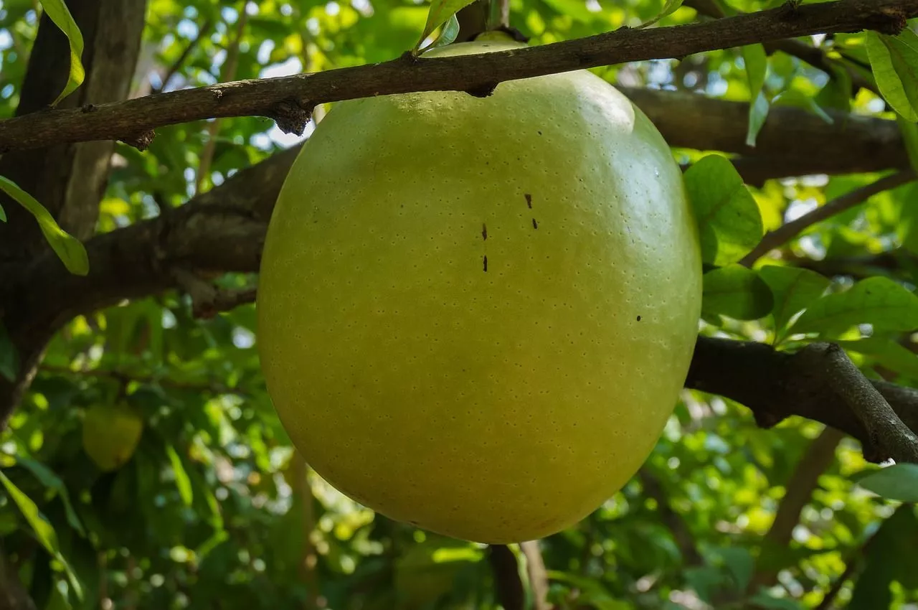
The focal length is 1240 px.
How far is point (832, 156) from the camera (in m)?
0.785
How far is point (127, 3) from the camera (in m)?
0.720
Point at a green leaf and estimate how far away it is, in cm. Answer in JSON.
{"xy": [723, 210], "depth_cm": 55.0}
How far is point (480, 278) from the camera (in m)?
0.472
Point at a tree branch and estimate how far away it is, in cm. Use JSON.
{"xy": [797, 500], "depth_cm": 100.6}
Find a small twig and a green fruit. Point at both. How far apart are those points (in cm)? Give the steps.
Small twig: pixel (216, 123), depth: about 86.9 cm
Green fruit: pixel (471, 331), depth: about 47.1 cm
Offset in the image plane: about 22.2 cm
Depth offset = 86.9 - 47.1 = 39.8 cm
Total distance = sqrt(offset in the image plane^2 + depth offset^2) = sqrt(22.2^2 + 39.8^2) = 45.6 cm
